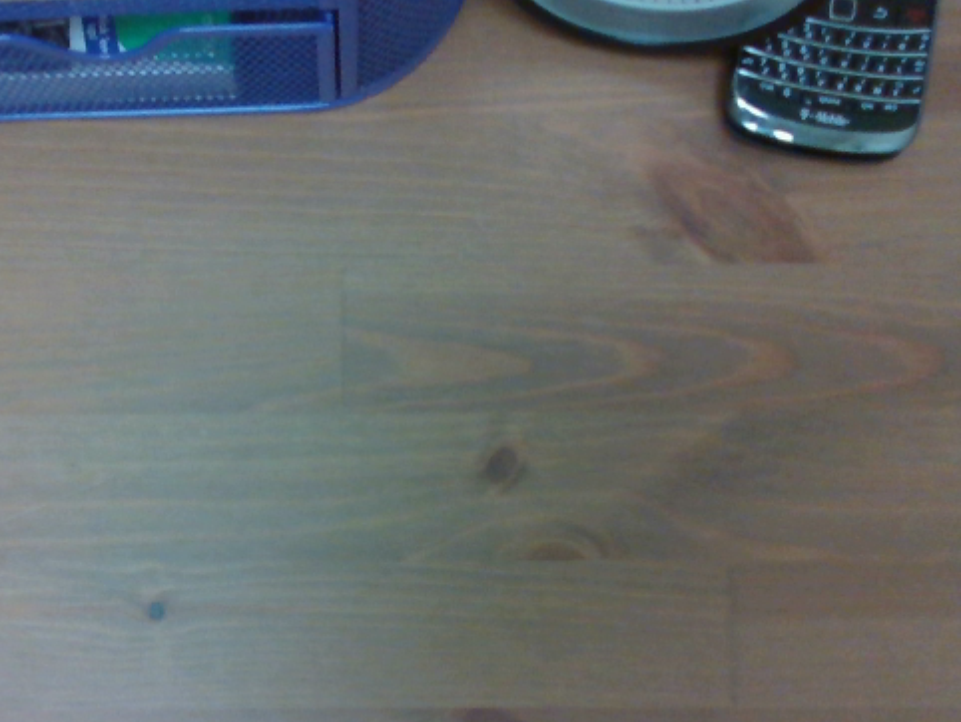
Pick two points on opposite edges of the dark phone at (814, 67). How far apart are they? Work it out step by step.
Actual size ≈ 5.1 cm
Opposite edges: (734, 60), (927, 79)
Size in the image = √((927 − 734)² + (79 − 60)²) = 194 px
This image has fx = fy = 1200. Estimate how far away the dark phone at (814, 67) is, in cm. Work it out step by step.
Depth = focal length × actual size / size in the image = 1200 × 5.1 / 194 = 31.5 cm
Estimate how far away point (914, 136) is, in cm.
33.2
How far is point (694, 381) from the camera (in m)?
0.332
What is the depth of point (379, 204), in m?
0.339
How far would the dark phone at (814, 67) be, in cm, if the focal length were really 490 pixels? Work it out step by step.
Depth = focal length × actual size / size in the image = 490 × 5.1 / 194 = 12.9 cm
